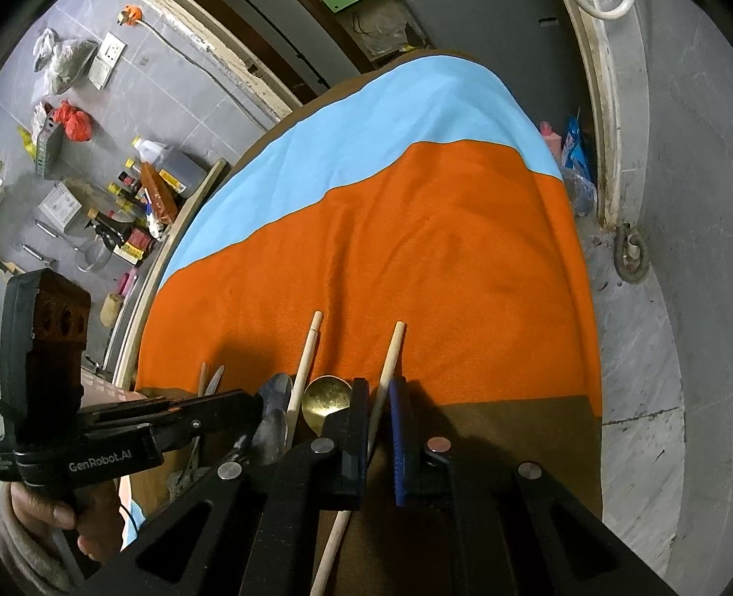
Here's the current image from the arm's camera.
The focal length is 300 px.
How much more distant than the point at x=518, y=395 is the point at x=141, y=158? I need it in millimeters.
475 millimetres
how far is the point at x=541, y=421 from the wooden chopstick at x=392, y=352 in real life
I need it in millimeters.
68 millimetres
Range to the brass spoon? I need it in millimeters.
128 millimetres
